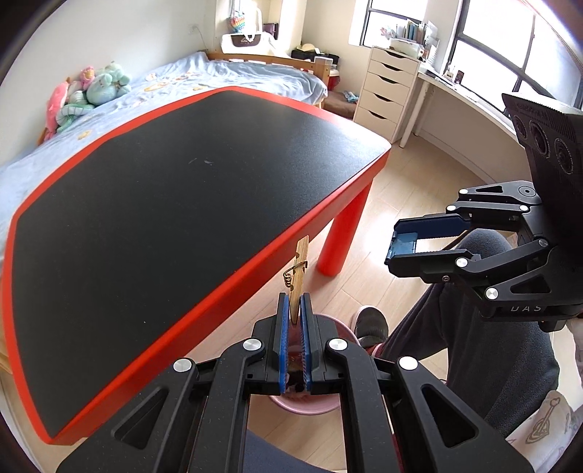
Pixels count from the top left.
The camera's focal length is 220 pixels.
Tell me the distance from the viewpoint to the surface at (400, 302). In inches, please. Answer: about 25.9 in
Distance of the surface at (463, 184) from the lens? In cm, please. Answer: about 119.5 cm
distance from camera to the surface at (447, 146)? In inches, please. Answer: about 55.2 in
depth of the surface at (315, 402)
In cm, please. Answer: about 40.3 cm
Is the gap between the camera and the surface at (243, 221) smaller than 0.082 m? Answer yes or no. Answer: no
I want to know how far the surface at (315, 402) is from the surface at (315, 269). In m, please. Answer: about 0.422 m
